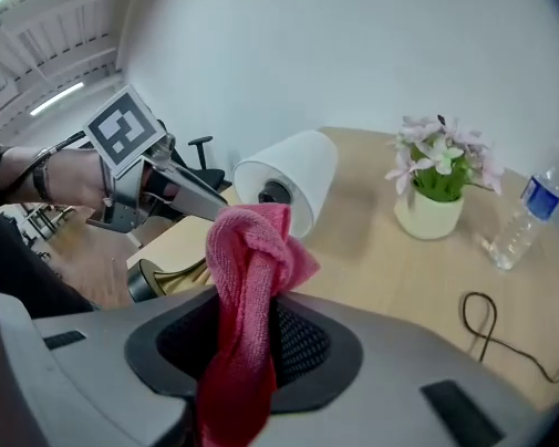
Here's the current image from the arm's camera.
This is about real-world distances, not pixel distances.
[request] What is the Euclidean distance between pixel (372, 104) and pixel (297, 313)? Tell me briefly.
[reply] That's roughly 872 mm.
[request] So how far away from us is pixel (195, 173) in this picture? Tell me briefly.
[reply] Depth: 1304 mm.
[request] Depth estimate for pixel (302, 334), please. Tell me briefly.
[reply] Approximately 75 mm.
